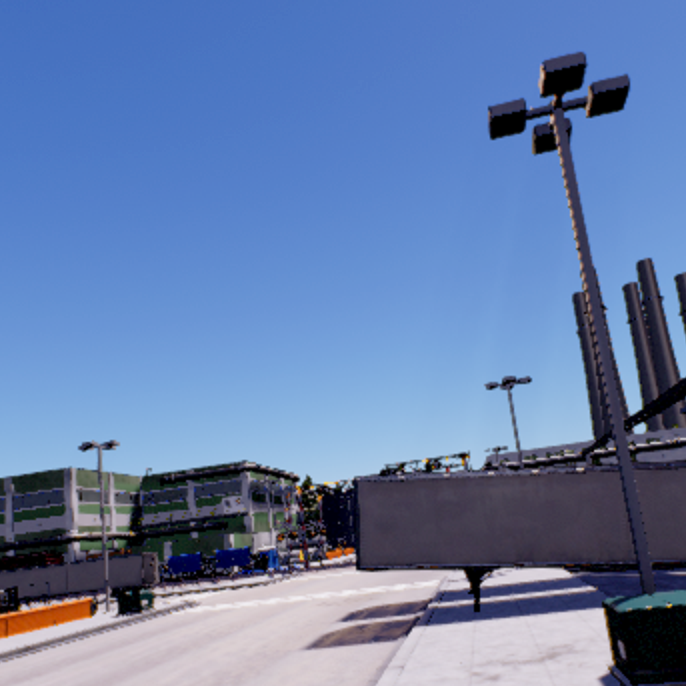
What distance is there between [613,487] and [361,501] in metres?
7.27

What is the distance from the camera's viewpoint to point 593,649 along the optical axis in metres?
10.8

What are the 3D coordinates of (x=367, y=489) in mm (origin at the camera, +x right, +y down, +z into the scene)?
(761, 4583, 18977)

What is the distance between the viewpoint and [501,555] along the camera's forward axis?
17.6 metres

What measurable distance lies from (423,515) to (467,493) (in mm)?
1453

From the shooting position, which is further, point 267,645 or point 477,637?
point 267,645

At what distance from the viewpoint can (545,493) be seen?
58.6ft

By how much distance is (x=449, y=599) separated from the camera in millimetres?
21289

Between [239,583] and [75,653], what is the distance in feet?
105

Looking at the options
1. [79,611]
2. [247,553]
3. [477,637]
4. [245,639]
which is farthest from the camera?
[247,553]

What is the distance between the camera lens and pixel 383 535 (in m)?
18.5

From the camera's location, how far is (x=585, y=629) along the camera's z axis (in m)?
12.7

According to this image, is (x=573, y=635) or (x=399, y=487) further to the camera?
(x=399, y=487)

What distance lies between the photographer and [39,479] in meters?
76.5

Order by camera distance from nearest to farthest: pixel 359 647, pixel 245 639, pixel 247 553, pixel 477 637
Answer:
1. pixel 477 637
2. pixel 359 647
3. pixel 245 639
4. pixel 247 553

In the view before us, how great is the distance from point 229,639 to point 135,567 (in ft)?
127

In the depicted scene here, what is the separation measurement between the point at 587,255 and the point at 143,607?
2982cm

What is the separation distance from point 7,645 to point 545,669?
23.3 m

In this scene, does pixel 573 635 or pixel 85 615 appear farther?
pixel 85 615

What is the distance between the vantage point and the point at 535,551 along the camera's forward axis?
17457 mm

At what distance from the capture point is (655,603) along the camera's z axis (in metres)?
8.41

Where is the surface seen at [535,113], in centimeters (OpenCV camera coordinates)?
(355, -406, 1236)

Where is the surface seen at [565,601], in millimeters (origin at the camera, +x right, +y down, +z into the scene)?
(6369, 7468, 17244)
